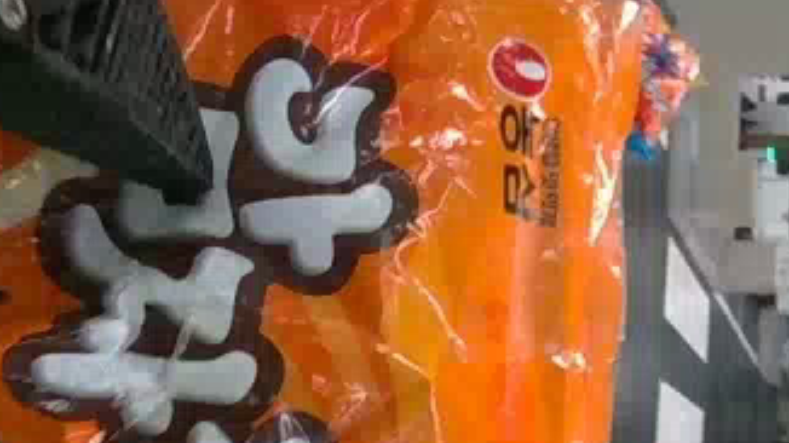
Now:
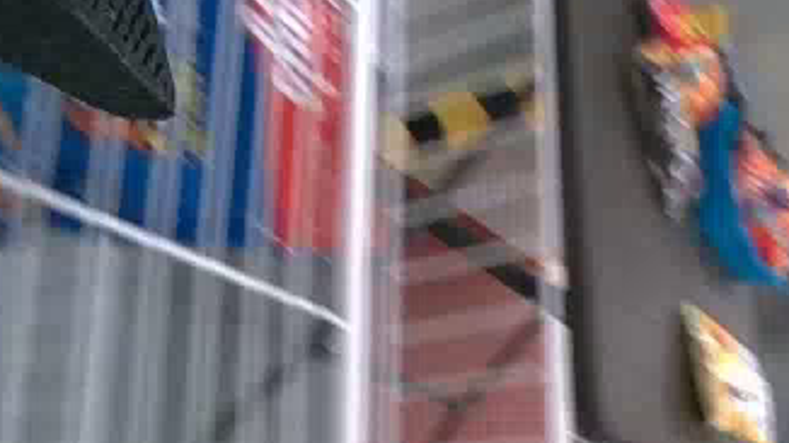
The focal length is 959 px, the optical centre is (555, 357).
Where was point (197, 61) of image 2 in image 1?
out of view
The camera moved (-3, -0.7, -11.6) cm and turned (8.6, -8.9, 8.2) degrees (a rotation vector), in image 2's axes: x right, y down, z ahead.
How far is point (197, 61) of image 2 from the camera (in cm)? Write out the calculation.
Same point in image 1: out of view, so can't triangulate
Estimated depth ≈ 39.7 cm
